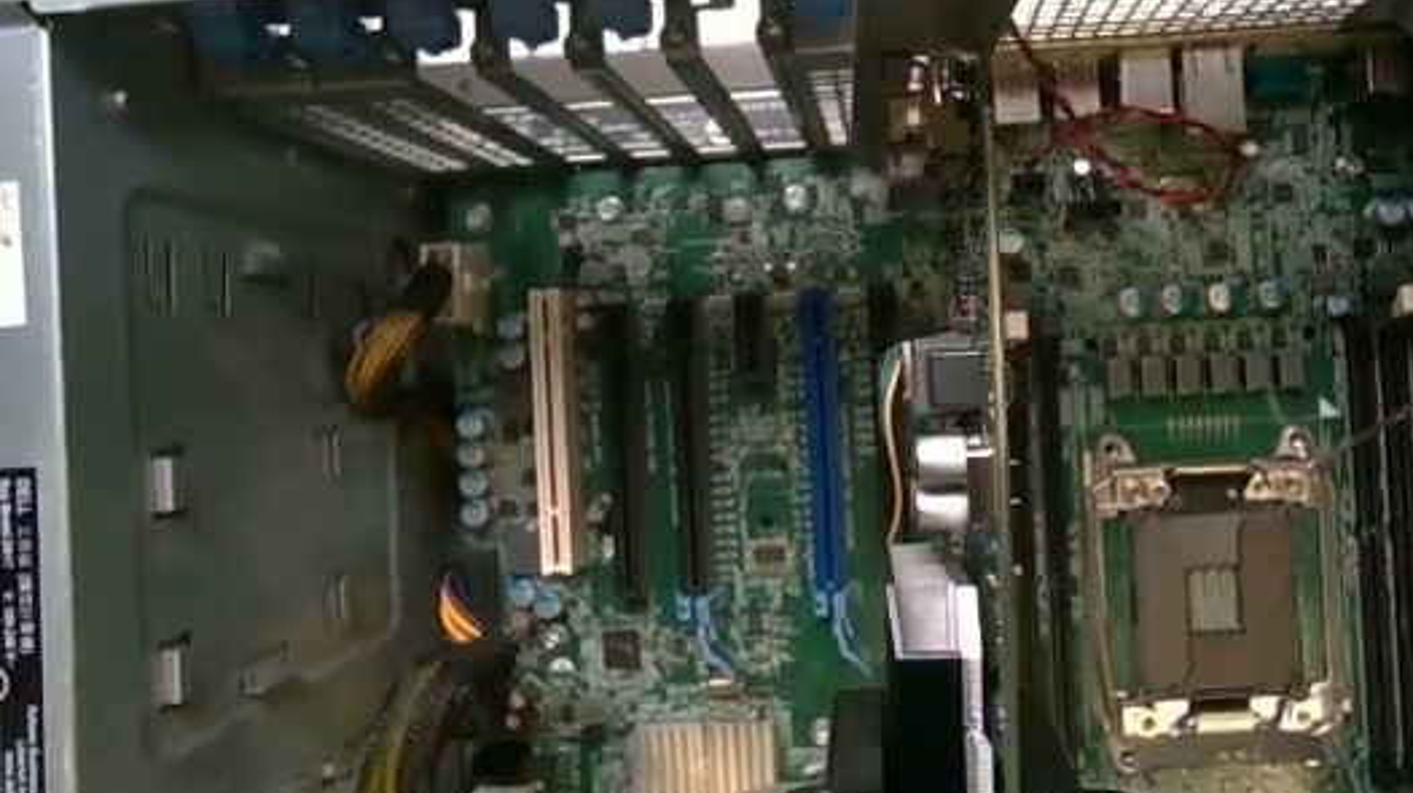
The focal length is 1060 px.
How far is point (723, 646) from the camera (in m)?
0.324
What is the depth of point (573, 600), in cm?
32.7
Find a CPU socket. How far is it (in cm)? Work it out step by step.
Position in the image: (1212, 598)
Endpoints: (1208, 466), (1223, 754)
Span in pixels = √((1223 - 1208)² + (754 - 466)²) = 288 px
True span ≈ 8.5 cm
Distance = focal length · true span / span in pixels = 1060 · 8.5 / 288 = 31.3 cm
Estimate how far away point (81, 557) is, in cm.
18.9
